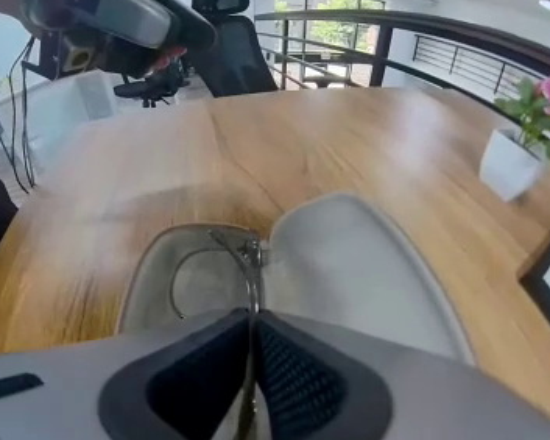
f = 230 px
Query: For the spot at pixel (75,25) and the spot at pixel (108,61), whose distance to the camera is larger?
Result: The spot at pixel (108,61).
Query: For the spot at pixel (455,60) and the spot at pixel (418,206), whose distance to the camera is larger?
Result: The spot at pixel (455,60).
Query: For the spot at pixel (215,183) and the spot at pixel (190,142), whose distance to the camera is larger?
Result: The spot at pixel (190,142).
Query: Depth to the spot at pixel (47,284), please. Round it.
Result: 14 cm.
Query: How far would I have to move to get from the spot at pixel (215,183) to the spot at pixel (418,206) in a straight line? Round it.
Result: 21 cm.
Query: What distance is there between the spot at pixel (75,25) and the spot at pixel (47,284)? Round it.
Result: 22 cm.
